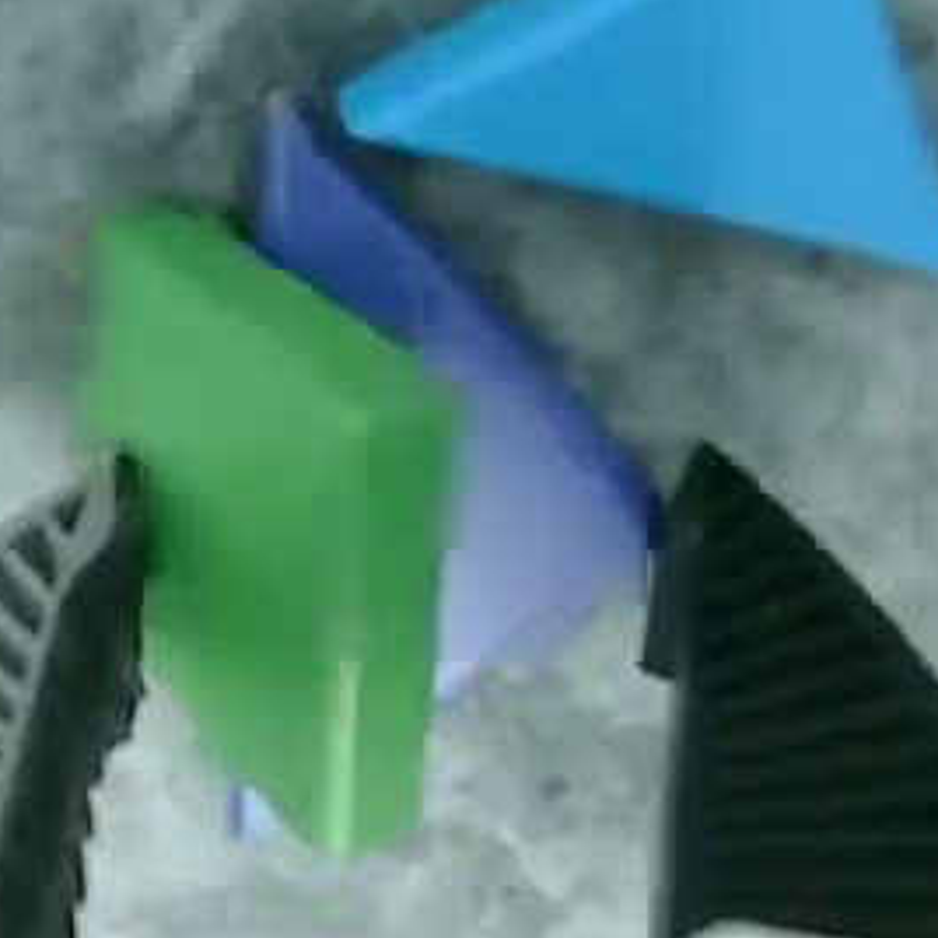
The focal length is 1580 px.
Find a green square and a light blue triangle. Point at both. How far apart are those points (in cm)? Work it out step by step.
Green square: pixel (285, 428), depth ≈ 10.3 cm
Light blue triangle: pixel (712, 71), depth ≈ 10.8 cm
Offset in the image plane ≈ 3.8 cm
Depth offset = 10.8 − 10.3 = 0.5 cm
Straight-line distance = √(offset in the image plane² + depth offset²) = √(3.8² + 0.5²) = 3.8 cm
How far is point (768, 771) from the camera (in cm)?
9.3
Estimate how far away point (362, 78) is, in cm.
11.2
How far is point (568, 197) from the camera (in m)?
0.118
